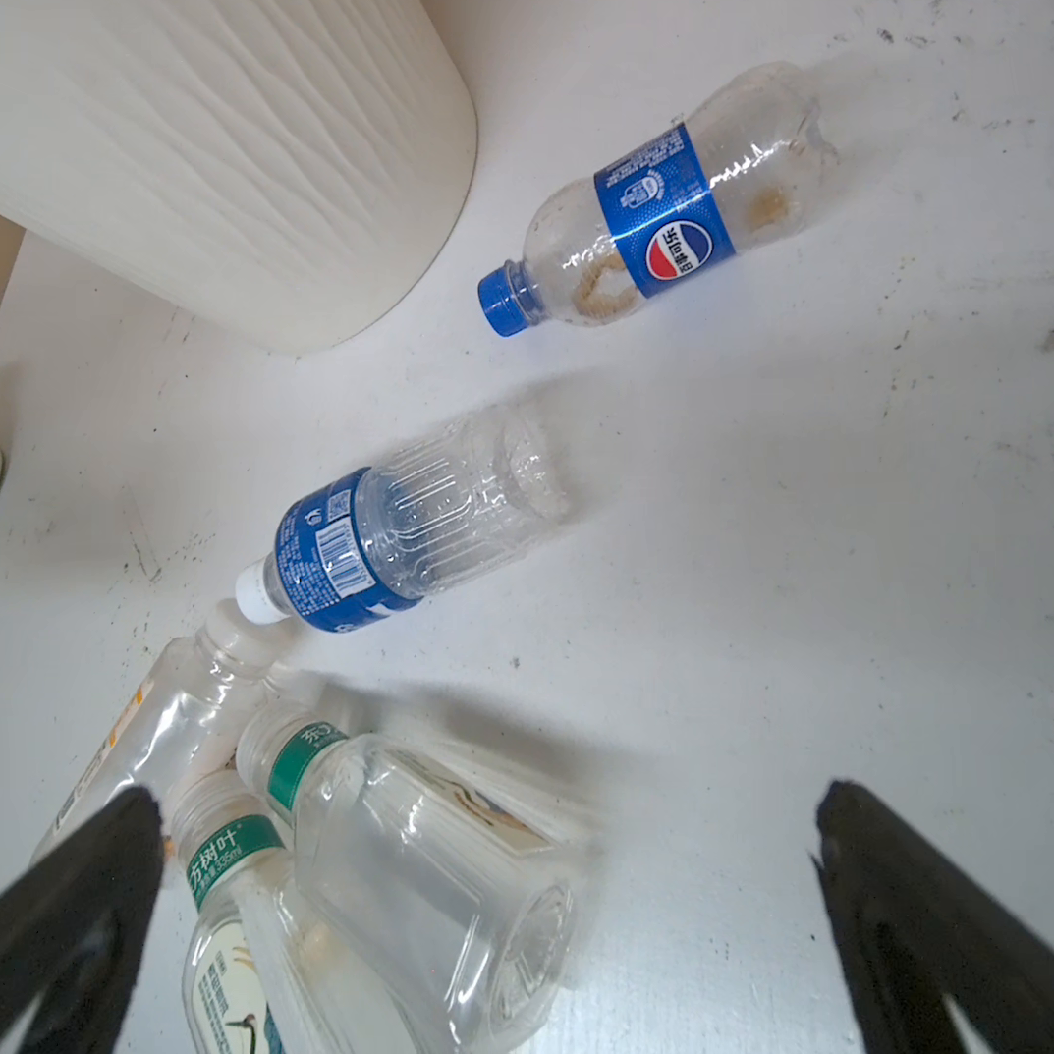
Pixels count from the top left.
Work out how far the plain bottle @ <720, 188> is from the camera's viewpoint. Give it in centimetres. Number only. 25.6
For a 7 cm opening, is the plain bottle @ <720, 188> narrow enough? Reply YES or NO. YES
